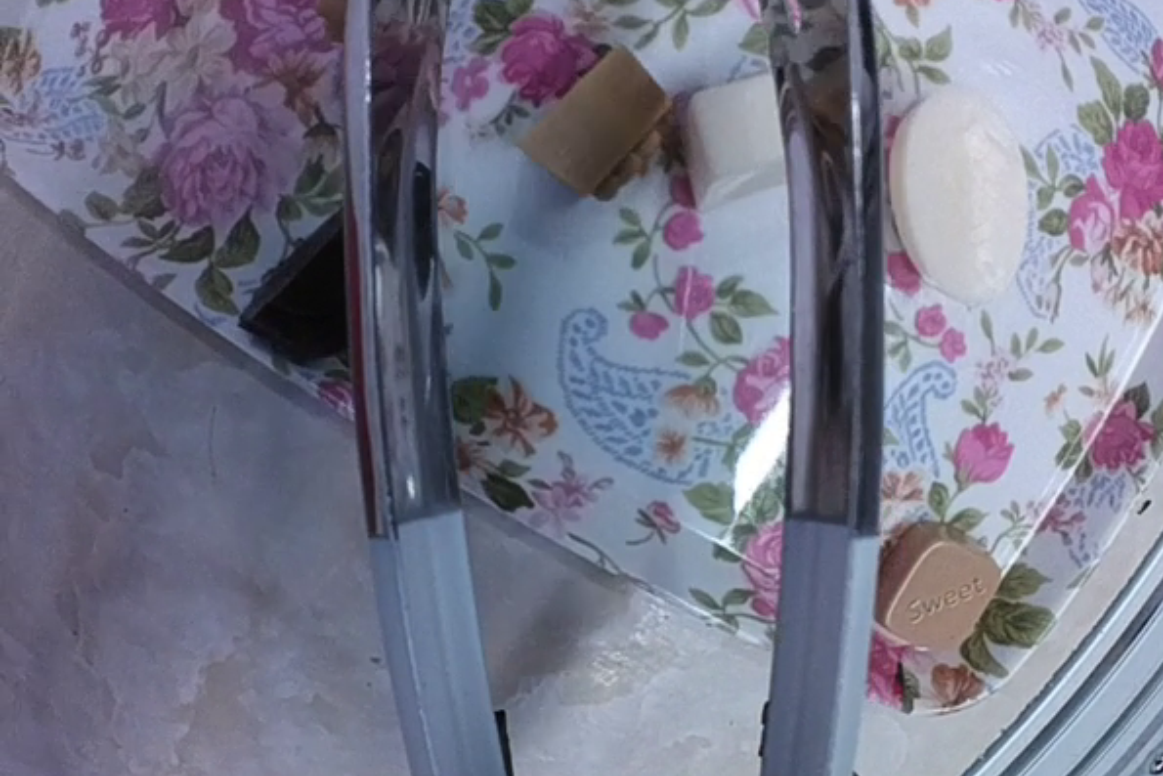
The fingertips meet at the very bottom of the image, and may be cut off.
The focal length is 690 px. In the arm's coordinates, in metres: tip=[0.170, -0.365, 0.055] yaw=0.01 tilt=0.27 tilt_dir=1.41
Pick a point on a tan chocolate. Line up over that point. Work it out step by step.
Tan chocolate: pixel (935, 577)
Spot straight below the gripper: (622, 592)
Offset right in the image: about 0.065 m
Offset up in the image: about 0.004 m
Image right, in the arm's axes = (cos(yaw), sin(yaw)) = (cos(0.01), sin(0.01)) = (1.000, 0.010)
Image up, in the arm's axes = (-sin(yaw), cos(yaw)) = (-0.010, 1.000)
Move = offset right * image right + offset up * image up = 0.065 * (1.000, 0.010) + 0.004 * (-0.010, 1.000) = (0.065, 0.005) m
Target = tip + move = (0.170, -0.365) + (0.065, 0.005) = (0.235, -0.360) m
Length of the move = sqrt(0.065^2 + 0.005^2) = 0.065 m
Lined up to begin with (within 0.02 m)? 0.065 >= 0.02, so no
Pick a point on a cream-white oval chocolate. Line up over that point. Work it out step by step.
Cream-white oval chocolate: pixel (958, 167)
Spot straight below the gripper: (622, 592)
Offset right in the image: about 0.060 m
Offset up in the image: about 0.086 m
Image right, in the arm's axes = (cos(yaw), sin(yaw)) = (cos(0.01), sin(0.01)) = (1.000, 0.010)
Image up, in the arm's axes = (-sin(yaw), cos(yaw)) = (-0.010, 1.000)
Move = offset right * image right + offset up * image up = 0.060 * (1.000, 0.010) + 0.086 * (-0.010, 1.000) = (0.059, 0.087) m
Target = tip + move = (0.170, -0.365) + (0.059, 0.087) = (0.229, -0.278) m
Length of the move = sqrt(0.059^2 + 0.087^2) = 0.105 m
Lined up to begin with (within 0.02 m)? 0.105 >= 0.02, so no
